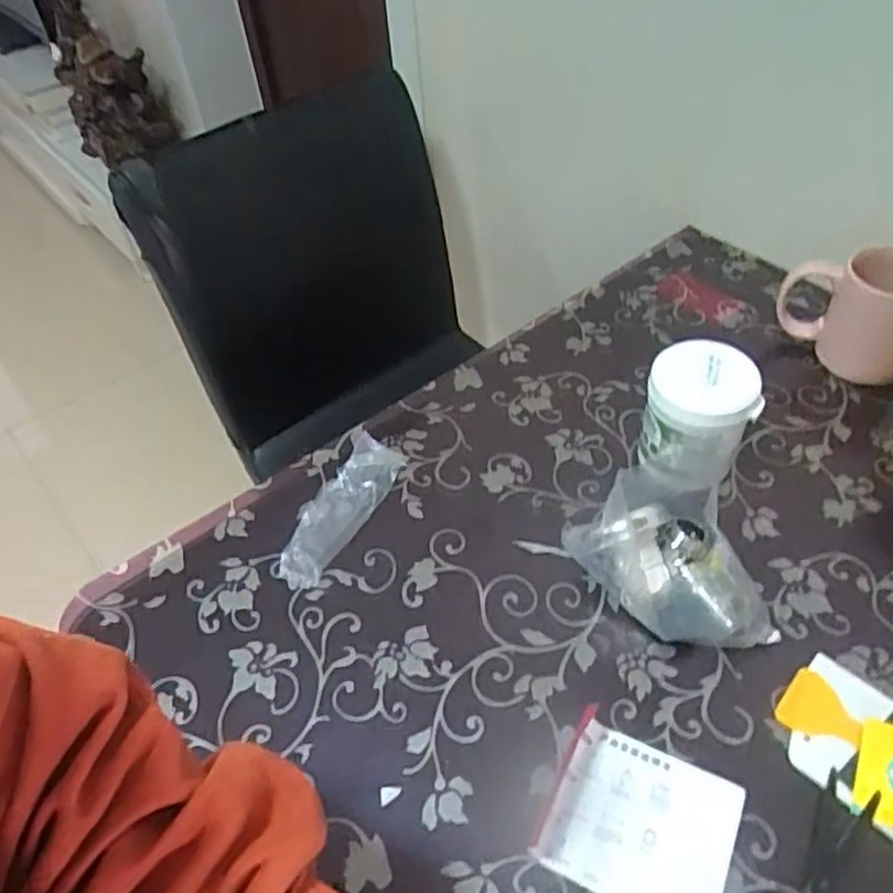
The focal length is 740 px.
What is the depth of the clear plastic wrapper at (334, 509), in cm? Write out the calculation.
Endpoints: (386, 446), (285, 582)
Real span ≈ 14.6 cm
Span in pixels = √((386 - 285)² + (582 - 446)²) = 169 px
Depth = focal length · real span / span in pixels = 740 · 14.6 / 169 = 63.9 cm
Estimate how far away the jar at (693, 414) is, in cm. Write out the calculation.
Endpoints: (700, 339), (700, 490)
Real span ≈ 12.6 cm
Span in pixels = 490 - 339 = 151 px
Depth = focal length · real span / span in pixels = 740 · 12.6 / 151 = 61.7 cm
